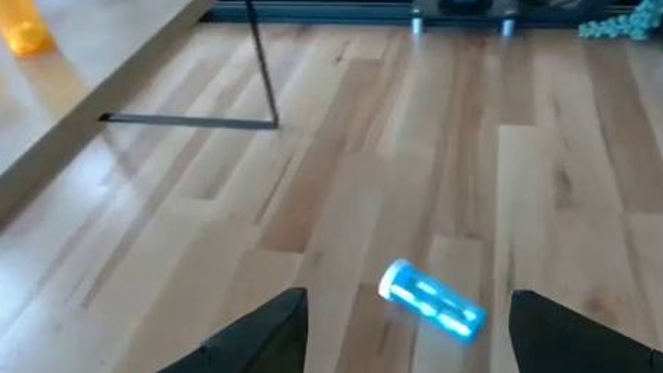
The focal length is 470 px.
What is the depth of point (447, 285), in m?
0.310
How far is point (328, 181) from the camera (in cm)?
39.1
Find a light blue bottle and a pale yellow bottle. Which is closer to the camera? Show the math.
Light blue bottle: pixel (409, 286), depth: about 28.8 cm
Pale yellow bottle: pixel (28, 25), depth: about 24.9 cm
Compare the depths: 24.9 < 28.8
Closer: pale yellow bottle
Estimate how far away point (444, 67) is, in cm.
50.8
